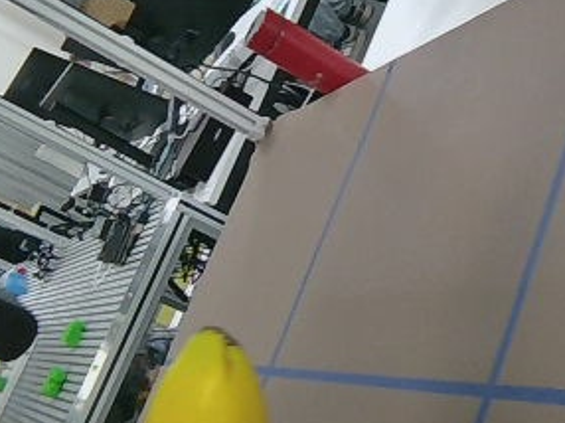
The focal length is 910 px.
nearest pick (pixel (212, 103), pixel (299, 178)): pixel (299, 178)
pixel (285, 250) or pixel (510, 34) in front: pixel (510, 34)
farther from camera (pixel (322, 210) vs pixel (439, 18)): pixel (439, 18)
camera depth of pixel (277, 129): 4.6 ft
